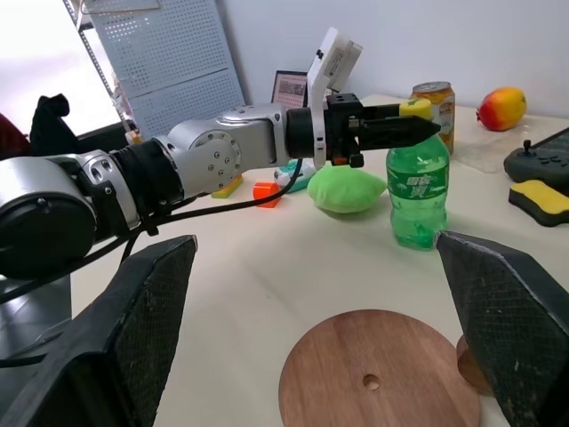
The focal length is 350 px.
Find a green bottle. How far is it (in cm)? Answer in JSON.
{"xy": [418, 169], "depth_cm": 33.6}
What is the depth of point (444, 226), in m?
0.39
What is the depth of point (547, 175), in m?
0.41
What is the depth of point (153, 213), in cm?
31.1
